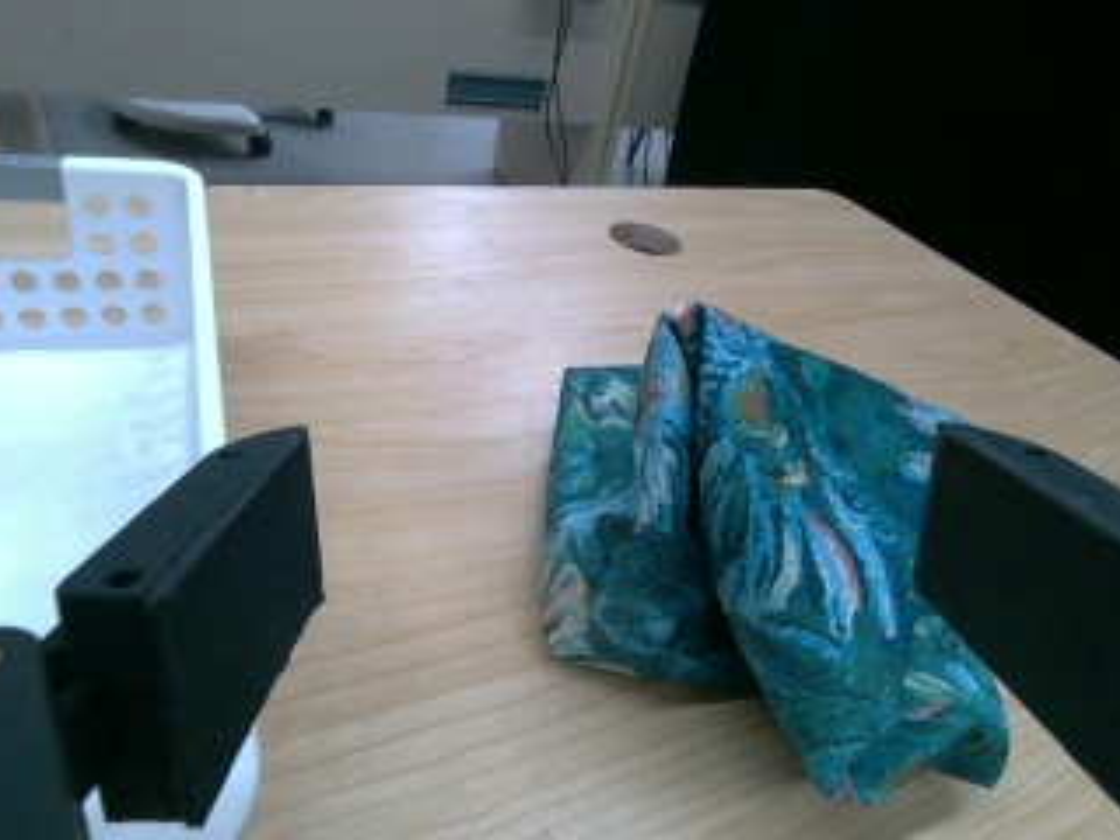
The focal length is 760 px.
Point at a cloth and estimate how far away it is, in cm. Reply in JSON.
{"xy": [743, 456], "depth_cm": 18.5}
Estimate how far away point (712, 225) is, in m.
0.543
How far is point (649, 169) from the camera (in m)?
1.872
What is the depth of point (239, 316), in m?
0.346
